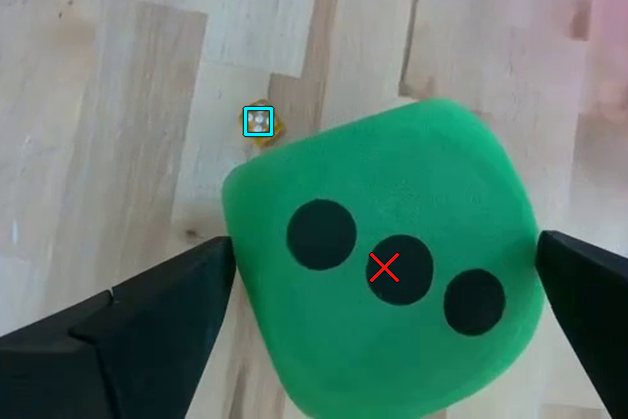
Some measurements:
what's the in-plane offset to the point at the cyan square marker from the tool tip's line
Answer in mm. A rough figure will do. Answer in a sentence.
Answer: Slide 50 millimetres to the left and 21 millimetres up.
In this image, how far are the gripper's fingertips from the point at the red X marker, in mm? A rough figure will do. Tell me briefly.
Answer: 8 millimetres away.
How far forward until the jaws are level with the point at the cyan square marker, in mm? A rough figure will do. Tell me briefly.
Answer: Something like 71 millimetres.
